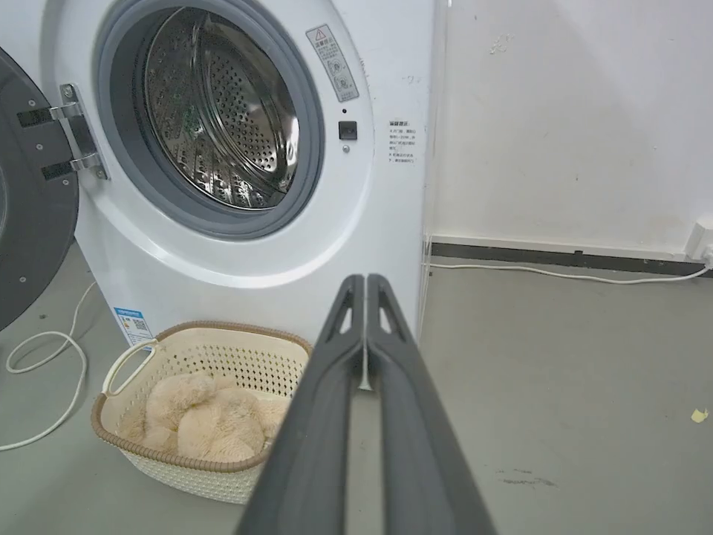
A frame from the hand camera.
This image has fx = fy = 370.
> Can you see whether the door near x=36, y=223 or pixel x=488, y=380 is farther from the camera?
pixel x=488, y=380
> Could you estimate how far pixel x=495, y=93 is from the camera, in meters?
0.84 meters
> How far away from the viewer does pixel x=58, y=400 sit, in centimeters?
71 centimeters
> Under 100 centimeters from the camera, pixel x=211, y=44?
yes
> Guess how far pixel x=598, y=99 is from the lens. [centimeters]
79 centimeters
